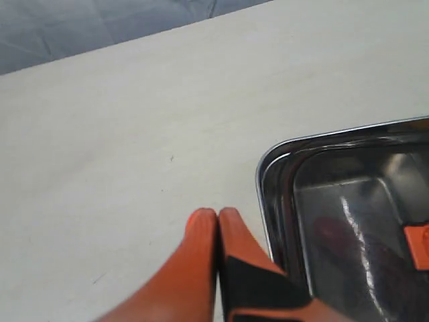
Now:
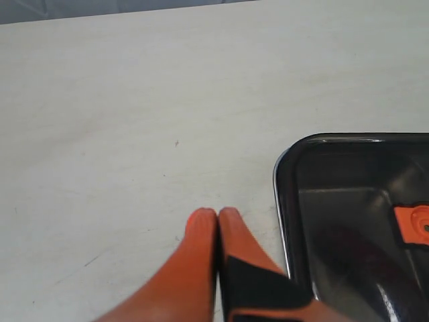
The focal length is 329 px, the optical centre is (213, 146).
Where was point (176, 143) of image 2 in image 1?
[172, 157]
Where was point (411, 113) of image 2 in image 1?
[404, 97]
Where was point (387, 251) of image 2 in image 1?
[388, 240]
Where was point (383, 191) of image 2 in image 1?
[380, 180]
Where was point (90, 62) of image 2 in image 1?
[89, 93]
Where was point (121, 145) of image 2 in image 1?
[121, 167]
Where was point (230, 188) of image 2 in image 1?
[225, 194]
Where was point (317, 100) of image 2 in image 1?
[306, 98]
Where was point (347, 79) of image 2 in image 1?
[335, 73]
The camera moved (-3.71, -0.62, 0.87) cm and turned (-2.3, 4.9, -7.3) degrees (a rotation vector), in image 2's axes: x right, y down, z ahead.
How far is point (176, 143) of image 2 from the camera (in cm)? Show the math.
Match in image 1: (172, 157)
Lens distortion: small
Without the rotation = (172, 157) rotated by (2.3, -4.9, 7.3) degrees = (143, 137)
Parallax in x = 143 - 176 = -33 px
Pixels from centre = 143 - 213 = -70 px
Depth = (focal length * move right - pixels from centre * move ahead) / parallax = (329 * (-3.71) - (-70) * 0.87) / (-33) = (-1220.59 - (-60.9)) / (-33) = -1159.69 / (-33) = 35.1 cm
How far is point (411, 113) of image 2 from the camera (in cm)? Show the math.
Match in image 1: (404, 97)
Lens distortion: small
Without the rotation = (404, 97) rotated by (2.3, -4.9, 7.3) degrees = (374, 108)
Parallax in x = 374 - 411 = -37 px
Pixels from centre = 374 - 213 = 161 px
Depth = (focal length * move right - pixels from centre * move ahead) / parallax = (329 * (-3.71) - 161 * 0.87) / (-37) = (-1220.59 - 140.07) / (-37) = -1360.66 / (-37) = 36.8 cm
